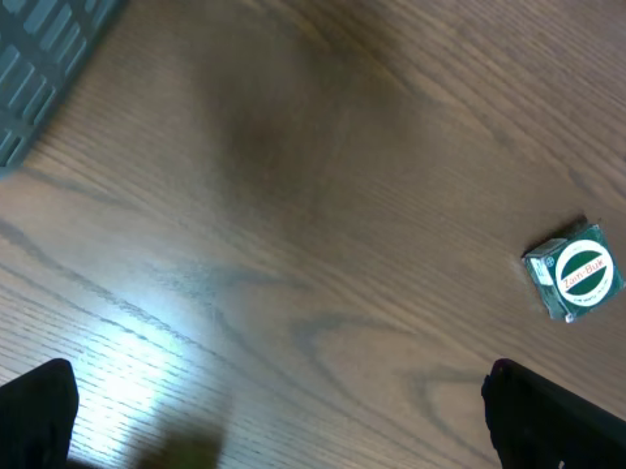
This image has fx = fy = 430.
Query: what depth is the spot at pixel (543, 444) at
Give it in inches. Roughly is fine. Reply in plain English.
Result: The distance from the camera to the spot at pixel (543, 444) is 3 inches.
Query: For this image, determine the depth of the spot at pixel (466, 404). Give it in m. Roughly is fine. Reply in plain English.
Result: The depth of the spot at pixel (466, 404) is 0.38 metres.
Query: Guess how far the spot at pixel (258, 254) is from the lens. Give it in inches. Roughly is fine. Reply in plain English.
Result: The spot at pixel (258, 254) appears at a camera distance of 13 inches.
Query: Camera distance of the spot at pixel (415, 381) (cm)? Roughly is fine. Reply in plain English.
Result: The distance from the camera to the spot at pixel (415, 381) is 37 centimetres.
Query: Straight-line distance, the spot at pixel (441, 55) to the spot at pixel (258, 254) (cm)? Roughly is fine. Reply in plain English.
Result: From the spot at pixel (441, 55) to the spot at pixel (258, 254) it is 23 centimetres.
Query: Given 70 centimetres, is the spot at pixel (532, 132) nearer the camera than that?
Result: yes
